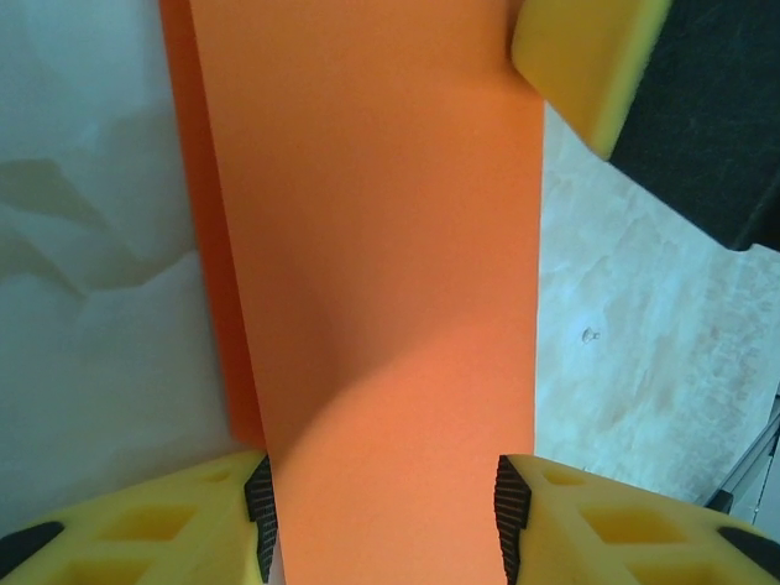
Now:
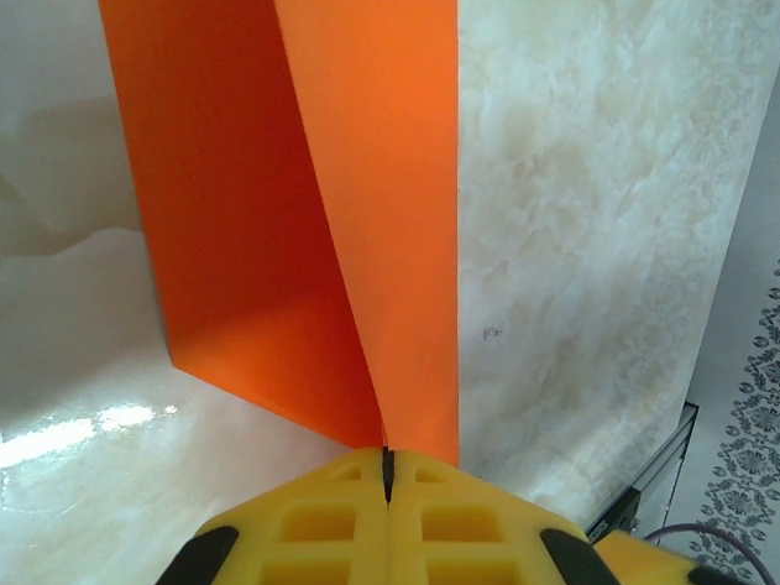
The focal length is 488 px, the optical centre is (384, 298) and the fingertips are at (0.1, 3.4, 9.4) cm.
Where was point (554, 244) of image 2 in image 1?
[654, 233]
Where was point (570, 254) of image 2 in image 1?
[669, 243]
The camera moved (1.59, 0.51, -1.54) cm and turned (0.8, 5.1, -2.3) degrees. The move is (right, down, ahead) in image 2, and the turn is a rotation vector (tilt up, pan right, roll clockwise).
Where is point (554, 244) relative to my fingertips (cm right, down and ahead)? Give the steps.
Match in image 1: (654, 233)
Lens distortion: small
Without the rotation = (654, 233) rotated by (-0.8, -5.1, 2.3) degrees = (602, 252)
Parallax in x = 602 − 554 = 48 px
Pixels from centre = 602 − 384 = 218 px
Depth = (focal length × move right − pixels from centre × move ahead) ÷ parallax = (488 × 1.59 − 218 × (-1.54)) ÷ 48 = (775.92 − (-335.72)) ÷ 48 = 1111.64 ÷ 48 = 23.2 cm
Right of the camera = (x − centre x) × depth ÷ focal length = (554 − 384) × 23.2 ÷ 488 = 8.1 cm
Down from the camera = (y − centre y) × depth ÷ focal length = (244 − 298) × 23.2 ÷ 488 = -2.6 cm
From the fingertips = (right, down, depth) − fingertips = (8.1, -2.6, 23.2) − (0.1, 3.4, 9.4) = (8.0, -6.0, 13.8) cm
Between the fingers? no
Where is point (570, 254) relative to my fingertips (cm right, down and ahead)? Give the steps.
Match in image 1: (669, 243)
Lens distortion: small
Without the rotation = (669, 243) rotated by (-0.8, -5.1, 2.3) degrees = (615, 262)
Parallax in x = 615 − 570 = 45 px
Pixels from centre = 615 − 384 = 231 px
Depth = (focal length × move right − pixels from centre × move ahead) ÷ parallax = (488 × 1.59 − 231 × (-1.54)) ÷ 45 = (775.92 − (-355.74)) ÷ 45 = 1131.66 ÷ 45 = 25.1 cm
Right of the camera = (x − centre x) × depth ÷ focal length = (570 − 384) × 25.1 ÷ 488 = 9.6 cm
Down from the camera = (y − centre y) × depth ÷ focal length = (254 − 298) × 25.1 ÷ 488 = -2.3 cm
From the fingertips = (right, down, depth) − fingertips = (9.6, -2.3, 25.1) − (0.1, 3.4, 9.4) = (9.5, -5.7, 15.7) cm
Between the fingers? no
